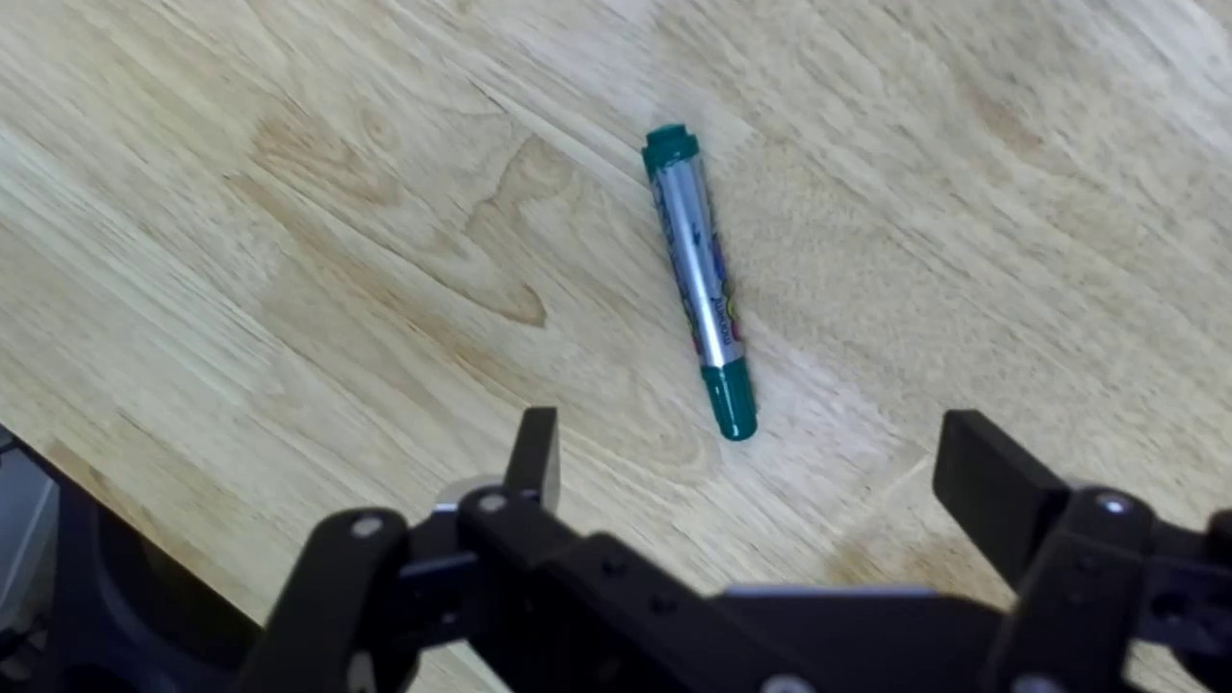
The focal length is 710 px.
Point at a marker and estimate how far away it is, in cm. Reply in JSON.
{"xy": [669, 155], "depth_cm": 23.5}
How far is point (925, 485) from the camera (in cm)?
27.2
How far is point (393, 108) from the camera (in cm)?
27.5
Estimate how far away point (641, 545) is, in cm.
31.6
